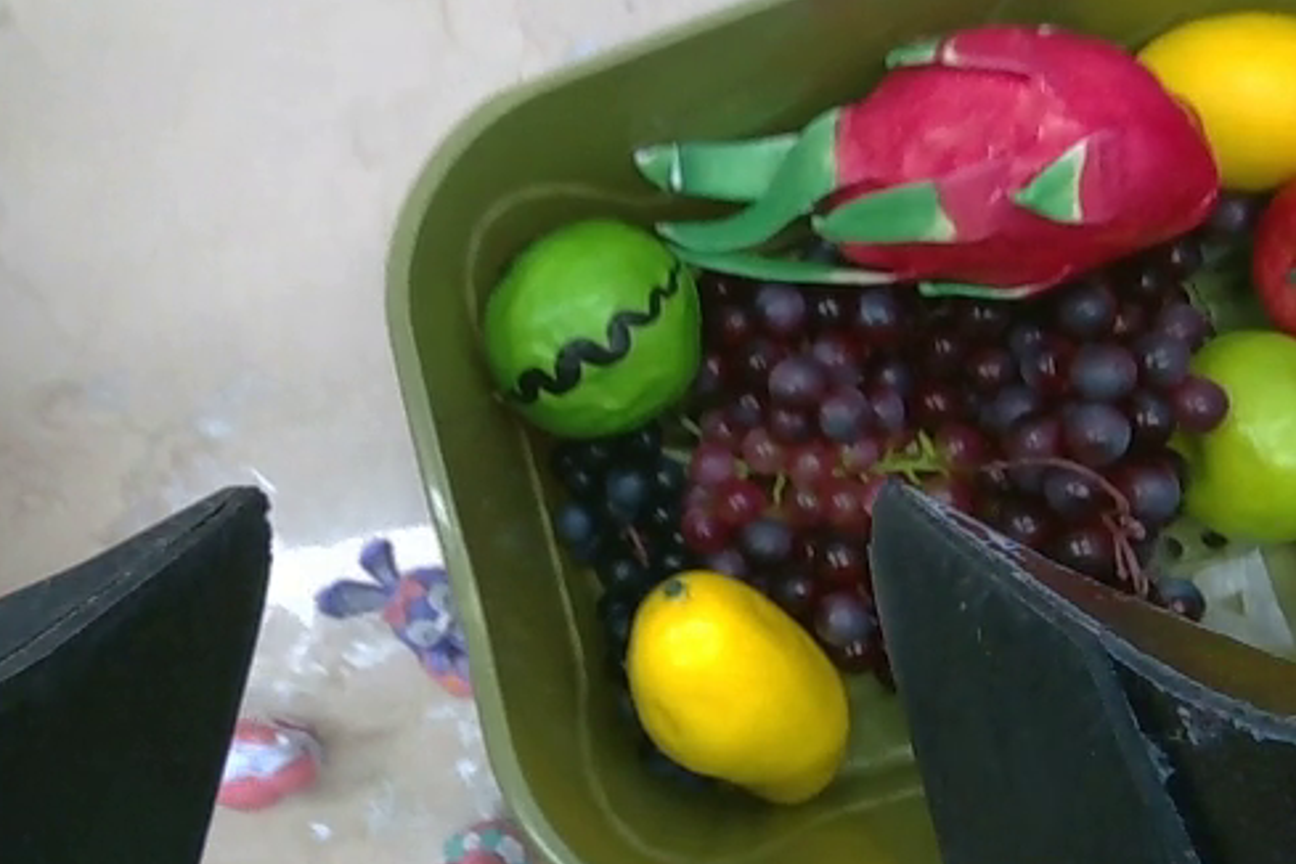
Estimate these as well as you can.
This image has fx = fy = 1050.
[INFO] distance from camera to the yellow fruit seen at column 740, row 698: 0.343 meters
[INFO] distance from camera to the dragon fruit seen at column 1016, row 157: 0.322 meters
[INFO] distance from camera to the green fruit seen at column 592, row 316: 0.361 meters
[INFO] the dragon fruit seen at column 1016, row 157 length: 0.159 meters
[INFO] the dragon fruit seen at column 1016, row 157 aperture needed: 0.081 meters
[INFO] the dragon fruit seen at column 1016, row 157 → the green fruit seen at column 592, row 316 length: 0.144 meters
